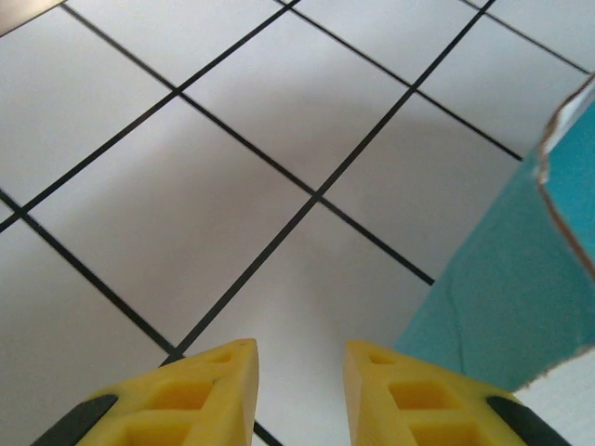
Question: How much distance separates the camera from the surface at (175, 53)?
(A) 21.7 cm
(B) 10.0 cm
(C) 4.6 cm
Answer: A

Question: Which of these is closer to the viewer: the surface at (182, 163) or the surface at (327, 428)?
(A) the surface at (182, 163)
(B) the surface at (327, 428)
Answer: B

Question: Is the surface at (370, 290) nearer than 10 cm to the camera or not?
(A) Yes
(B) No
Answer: B

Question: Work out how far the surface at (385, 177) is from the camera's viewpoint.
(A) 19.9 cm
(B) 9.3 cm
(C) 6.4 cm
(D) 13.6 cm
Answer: A

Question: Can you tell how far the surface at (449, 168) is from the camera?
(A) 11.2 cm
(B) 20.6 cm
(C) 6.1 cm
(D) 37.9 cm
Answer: B

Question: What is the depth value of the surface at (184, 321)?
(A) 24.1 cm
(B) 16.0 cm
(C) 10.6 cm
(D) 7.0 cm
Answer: B

